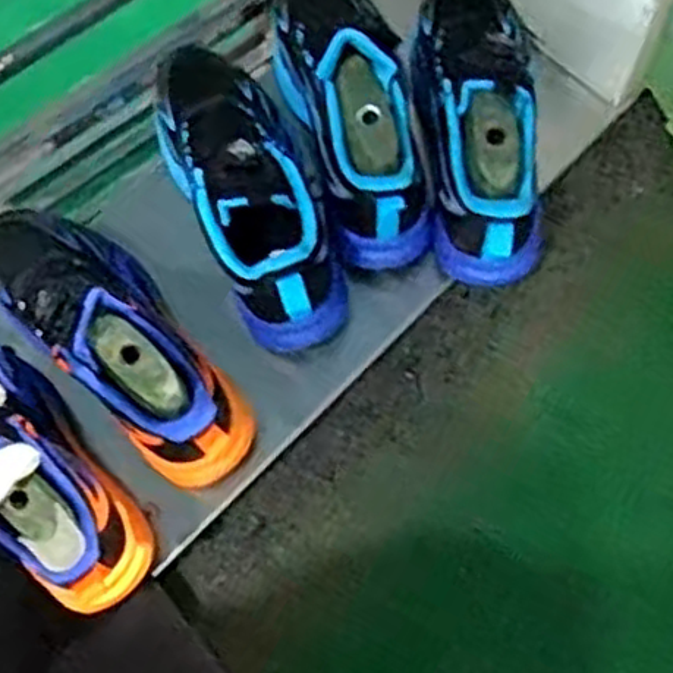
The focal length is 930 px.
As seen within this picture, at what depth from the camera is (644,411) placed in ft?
2.269

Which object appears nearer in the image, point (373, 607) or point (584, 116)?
point (373, 607)

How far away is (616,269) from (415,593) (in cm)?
29.7

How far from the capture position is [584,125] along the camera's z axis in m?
0.750

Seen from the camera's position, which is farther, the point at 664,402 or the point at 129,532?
the point at 664,402

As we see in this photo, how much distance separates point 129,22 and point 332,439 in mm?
791

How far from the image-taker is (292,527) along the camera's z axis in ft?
2.226

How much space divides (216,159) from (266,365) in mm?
174

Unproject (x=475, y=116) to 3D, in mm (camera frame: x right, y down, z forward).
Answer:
(93, -146, 627)

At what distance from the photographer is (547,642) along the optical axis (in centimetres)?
64.5

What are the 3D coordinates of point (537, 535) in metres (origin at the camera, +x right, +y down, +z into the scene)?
(0.148, 0.147, 0.673)

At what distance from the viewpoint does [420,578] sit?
668mm

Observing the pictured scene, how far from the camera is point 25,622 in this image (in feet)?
2.103

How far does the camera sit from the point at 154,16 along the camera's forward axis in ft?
4.282

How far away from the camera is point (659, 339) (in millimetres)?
711

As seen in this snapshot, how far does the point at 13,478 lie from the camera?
541mm

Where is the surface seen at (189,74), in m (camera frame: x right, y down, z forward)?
(-0.108, -0.193, 0.706)

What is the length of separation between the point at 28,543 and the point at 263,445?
7.76 inches

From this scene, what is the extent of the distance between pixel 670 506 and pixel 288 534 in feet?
0.920

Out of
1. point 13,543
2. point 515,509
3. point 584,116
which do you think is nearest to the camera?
point 13,543

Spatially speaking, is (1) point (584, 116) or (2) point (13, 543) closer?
(2) point (13, 543)

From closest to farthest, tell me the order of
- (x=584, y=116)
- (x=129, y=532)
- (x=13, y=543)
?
(x=13, y=543) → (x=129, y=532) → (x=584, y=116)

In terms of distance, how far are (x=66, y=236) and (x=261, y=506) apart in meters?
0.236
